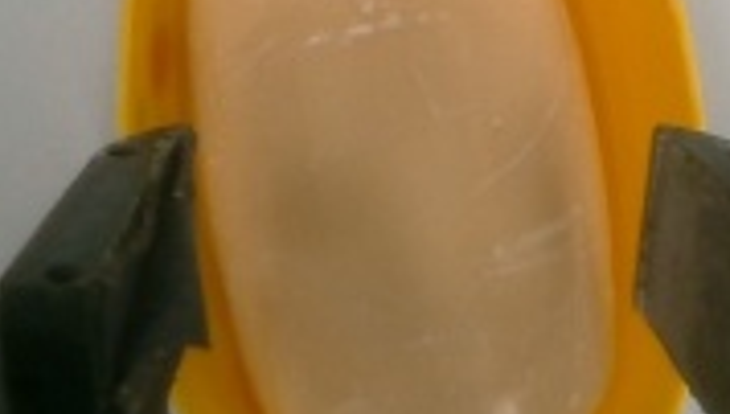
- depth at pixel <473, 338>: 15 centimeters
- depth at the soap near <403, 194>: 14 centimeters
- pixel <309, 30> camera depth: 13 centimeters
